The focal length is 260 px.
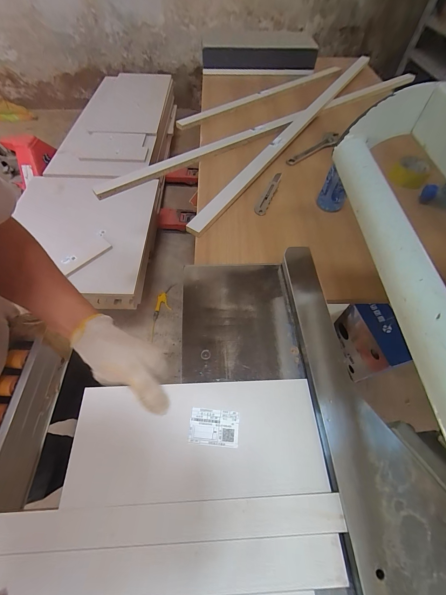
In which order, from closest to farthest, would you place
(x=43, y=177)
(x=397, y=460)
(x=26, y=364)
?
(x=397, y=460), (x=26, y=364), (x=43, y=177)

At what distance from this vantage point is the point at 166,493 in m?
0.278

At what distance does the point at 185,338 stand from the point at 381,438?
0.277 meters

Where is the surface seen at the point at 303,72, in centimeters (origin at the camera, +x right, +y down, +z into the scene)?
(31.4, -87.7, 100.4)

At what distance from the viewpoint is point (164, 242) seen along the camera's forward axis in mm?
1894

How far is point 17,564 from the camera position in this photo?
246 millimetres

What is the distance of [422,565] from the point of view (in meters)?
0.251

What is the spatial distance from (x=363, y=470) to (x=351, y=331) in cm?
92.5

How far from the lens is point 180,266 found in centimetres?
173.0

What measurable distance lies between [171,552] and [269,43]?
1.431 metres

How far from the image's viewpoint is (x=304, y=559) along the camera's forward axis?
25.2 cm

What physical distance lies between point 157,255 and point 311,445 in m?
1.676

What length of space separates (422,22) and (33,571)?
312.7cm

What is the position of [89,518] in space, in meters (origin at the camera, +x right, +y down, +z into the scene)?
(-0.139, 0.228, 0.265)

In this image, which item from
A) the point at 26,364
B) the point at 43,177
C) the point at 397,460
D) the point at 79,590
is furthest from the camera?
the point at 43,177

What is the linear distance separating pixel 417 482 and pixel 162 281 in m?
1.527

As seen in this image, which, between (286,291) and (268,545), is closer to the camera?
(268,545)

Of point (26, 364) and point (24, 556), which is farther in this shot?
point (26, 364)

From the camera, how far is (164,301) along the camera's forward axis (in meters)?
1.608

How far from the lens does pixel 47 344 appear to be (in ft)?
1.347

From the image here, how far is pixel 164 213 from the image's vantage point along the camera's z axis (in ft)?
6.279

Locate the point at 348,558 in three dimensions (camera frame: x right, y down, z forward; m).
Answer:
(0.122, 0.255, 0.254)

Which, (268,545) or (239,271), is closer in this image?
(268,545)
